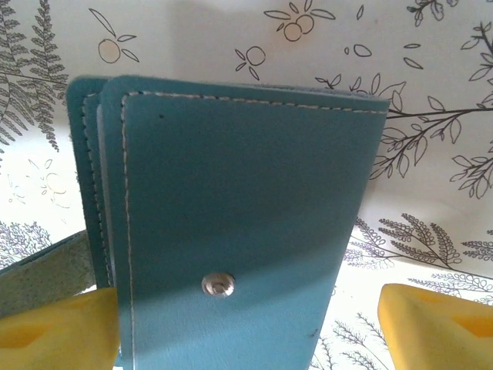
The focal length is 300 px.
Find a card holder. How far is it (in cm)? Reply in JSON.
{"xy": [235, 183], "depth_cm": 7.2}
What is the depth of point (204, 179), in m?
0.07
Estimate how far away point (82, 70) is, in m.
0.11
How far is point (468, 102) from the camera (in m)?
0.08
